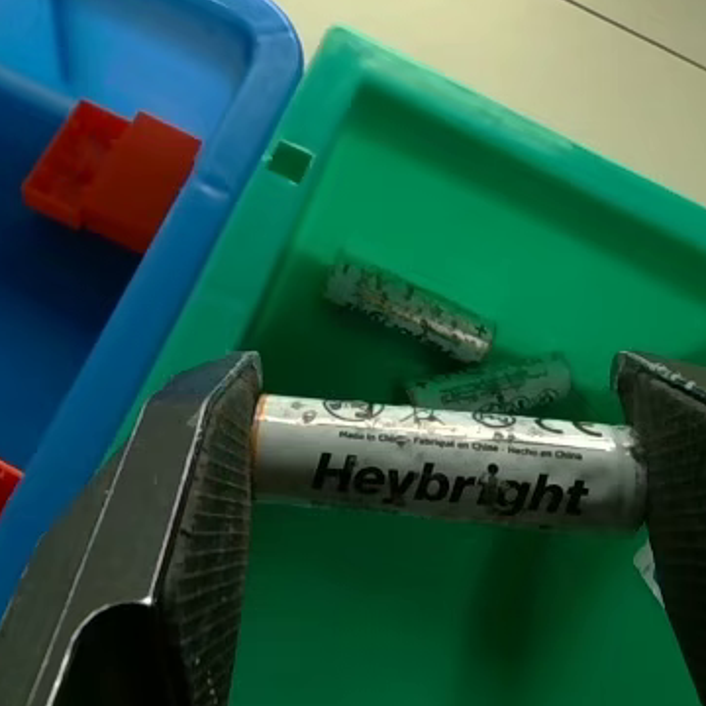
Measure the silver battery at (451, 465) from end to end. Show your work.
Physical size ~ 4.7 cm
Opposite edges: (255, 448), (646, 482)
Apparent size = sqrt((646 - 255)**2 + (482 - 448)**2) = 392 px
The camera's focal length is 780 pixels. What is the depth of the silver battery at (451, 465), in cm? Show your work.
Distance from the camera = focal length * physical size / apparent size = 780 * 4.7 / 392 = 9.4 cm
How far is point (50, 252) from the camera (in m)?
0.20
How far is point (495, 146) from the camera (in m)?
0.15
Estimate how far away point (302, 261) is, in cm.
20.4
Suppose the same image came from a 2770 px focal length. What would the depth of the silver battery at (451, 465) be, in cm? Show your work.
Distance from the camera = focal length * physical size / apparent size = 2770 * 4.7 / 392 = 33.2 cm
